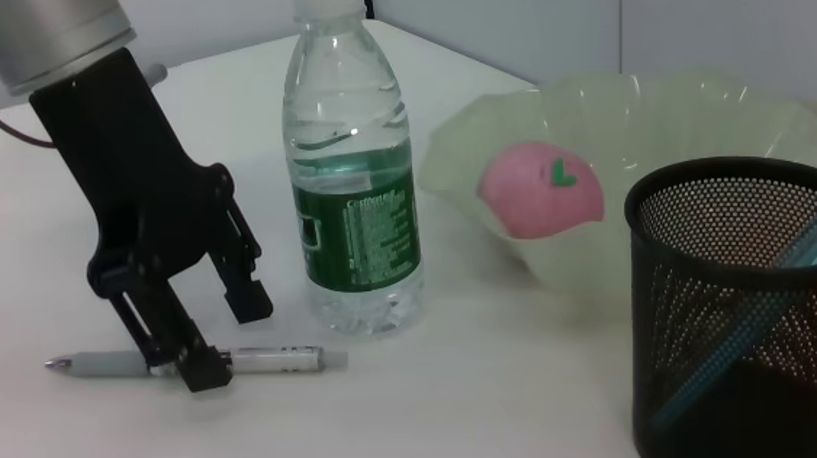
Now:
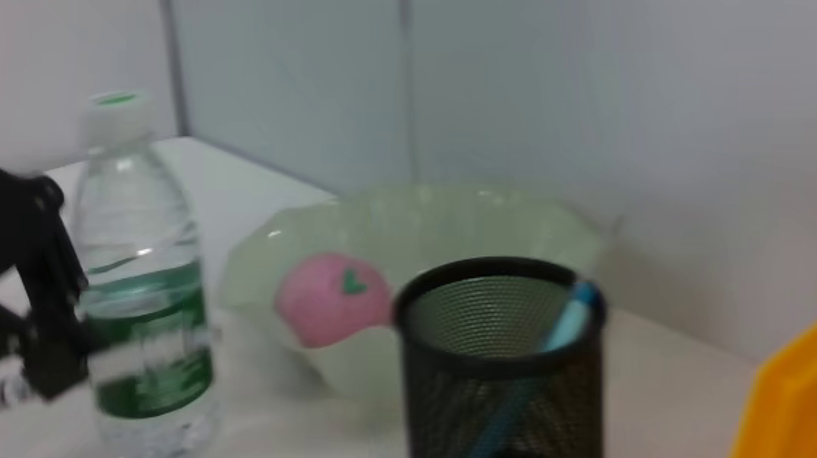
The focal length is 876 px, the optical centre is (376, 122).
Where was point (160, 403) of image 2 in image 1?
[371, 279]
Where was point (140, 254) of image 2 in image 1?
[350, 133]
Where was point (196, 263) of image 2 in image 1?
[406, 145]
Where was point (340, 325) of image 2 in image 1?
[548, 217]
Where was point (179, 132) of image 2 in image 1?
[367, 15]
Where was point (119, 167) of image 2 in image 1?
[332, 44]
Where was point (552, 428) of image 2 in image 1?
[804, 344]
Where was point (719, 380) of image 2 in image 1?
out of view
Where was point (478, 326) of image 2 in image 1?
[712, 229]
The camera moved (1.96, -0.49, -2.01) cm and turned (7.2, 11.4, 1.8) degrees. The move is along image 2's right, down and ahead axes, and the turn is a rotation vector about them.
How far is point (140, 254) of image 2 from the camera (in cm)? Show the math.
Same point in image 1: (350, 133)
Lens distortion: small
Corrected for the turn = (350, 133) rotated by (-7.2, -11.4, -1.8) degrees = (173, 250)
Parallax in x = 173 − 140 = 33 px
Pixels from centre = 173 − 376 = -203 px
Depth = (focal length × move right − pixels from centre × move ahead) ÷ parallax = (876 × 1.96 − (-203) × (-2.01)) ÷ 33 = (1716.96 − 408.03) ÷ 33 = 1308.93 ÷ 33 = 39.7 cm
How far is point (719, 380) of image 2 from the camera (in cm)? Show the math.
Same point in image 1: out of view, so can't triangulate
Depth by eye ≈ 46.7 cm
